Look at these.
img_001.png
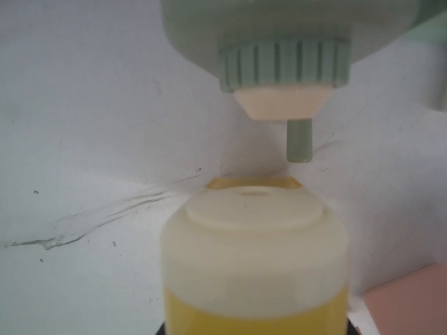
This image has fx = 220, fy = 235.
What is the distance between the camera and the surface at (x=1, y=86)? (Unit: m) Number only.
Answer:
0.136
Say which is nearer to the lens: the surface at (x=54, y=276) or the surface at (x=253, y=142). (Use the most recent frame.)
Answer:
surface at (x=253, y=142)
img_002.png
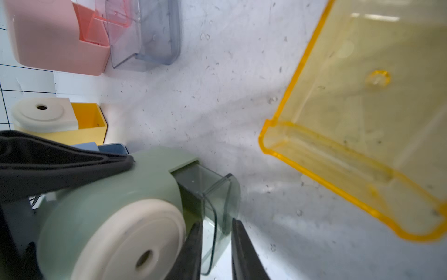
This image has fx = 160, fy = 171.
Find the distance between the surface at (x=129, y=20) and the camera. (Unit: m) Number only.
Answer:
0.161
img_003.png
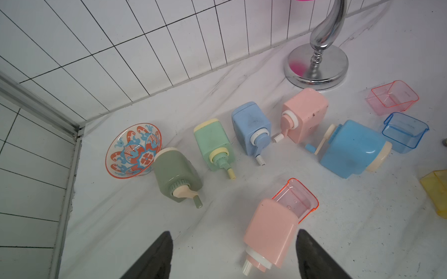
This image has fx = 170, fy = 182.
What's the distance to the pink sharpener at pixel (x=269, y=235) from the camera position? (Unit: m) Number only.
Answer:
0.200
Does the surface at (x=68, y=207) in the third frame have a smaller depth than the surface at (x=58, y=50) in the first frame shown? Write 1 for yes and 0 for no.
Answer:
0
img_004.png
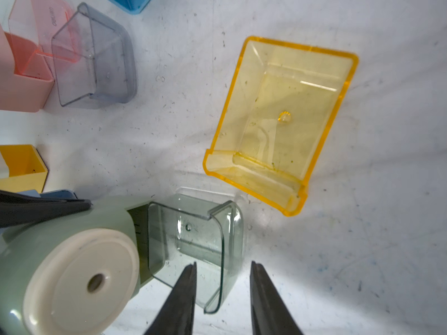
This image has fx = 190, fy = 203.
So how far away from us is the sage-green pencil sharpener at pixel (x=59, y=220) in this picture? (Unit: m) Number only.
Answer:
0.105
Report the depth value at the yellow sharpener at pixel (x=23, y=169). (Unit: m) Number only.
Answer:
0.212
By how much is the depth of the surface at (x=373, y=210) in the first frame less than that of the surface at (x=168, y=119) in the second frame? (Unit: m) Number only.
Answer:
0.028
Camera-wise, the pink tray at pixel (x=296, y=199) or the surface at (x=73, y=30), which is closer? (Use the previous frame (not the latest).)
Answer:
pink tray at pixel (x=296, y=199)
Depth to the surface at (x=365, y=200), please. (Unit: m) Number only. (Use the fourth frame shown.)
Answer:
0.092
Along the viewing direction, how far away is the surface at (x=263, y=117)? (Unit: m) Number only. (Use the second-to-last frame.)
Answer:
0.291
